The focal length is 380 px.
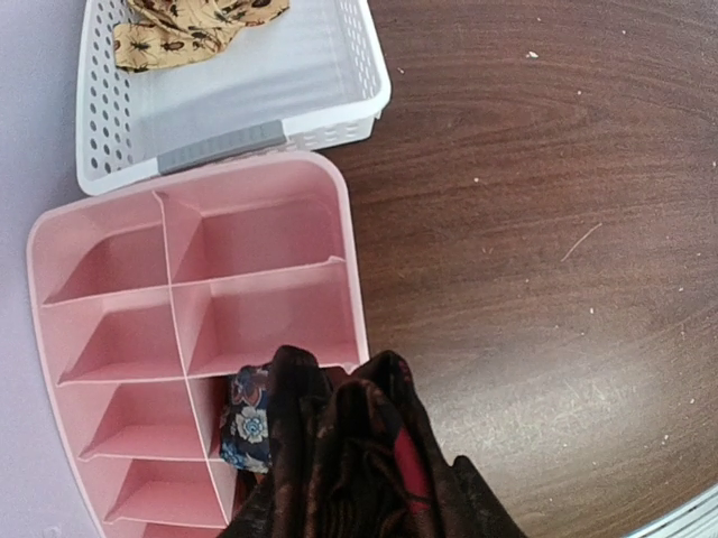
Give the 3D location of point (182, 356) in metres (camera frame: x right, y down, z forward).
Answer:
(-0.117, 0.048, 0.216)

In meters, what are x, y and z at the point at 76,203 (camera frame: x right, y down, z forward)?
(-0.192, -0.051, 0.195)

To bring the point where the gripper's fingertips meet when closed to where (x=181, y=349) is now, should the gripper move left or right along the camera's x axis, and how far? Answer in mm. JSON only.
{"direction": "left", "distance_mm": 119}

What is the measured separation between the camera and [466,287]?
0.29 meters

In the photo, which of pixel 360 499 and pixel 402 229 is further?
pixel 402 229

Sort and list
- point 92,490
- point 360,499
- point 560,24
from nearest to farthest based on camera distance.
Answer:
point 360,499
point 92,490
point 560,24

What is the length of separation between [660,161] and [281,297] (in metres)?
0.38

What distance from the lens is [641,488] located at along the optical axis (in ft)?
0.99

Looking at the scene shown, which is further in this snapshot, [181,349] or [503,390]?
[503,390]

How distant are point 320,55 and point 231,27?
78mm

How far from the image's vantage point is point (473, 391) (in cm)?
29.2

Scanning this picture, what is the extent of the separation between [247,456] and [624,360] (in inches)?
12.90

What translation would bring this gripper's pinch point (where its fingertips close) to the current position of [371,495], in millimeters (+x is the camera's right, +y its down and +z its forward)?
(0, -9, -24)

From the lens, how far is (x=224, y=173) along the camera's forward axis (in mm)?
200

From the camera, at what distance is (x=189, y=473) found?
278mm

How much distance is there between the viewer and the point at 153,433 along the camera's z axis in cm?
26.0

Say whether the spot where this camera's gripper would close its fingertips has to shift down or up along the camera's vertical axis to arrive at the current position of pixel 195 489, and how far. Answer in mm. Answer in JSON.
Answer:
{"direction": "down", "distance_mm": 125}

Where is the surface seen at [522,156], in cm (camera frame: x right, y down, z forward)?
(12.8, -10.3, 28.5)

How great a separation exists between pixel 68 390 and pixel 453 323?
0.996ft

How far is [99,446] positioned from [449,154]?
1.199 feet

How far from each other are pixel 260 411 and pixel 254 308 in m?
0.10

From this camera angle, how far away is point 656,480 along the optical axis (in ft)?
0.99

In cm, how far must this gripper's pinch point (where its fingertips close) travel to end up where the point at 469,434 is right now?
23.0

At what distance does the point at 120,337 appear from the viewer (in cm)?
27.8

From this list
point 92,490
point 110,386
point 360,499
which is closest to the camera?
point 360,499

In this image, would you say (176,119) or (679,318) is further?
(679,318)

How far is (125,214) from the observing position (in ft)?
0.78
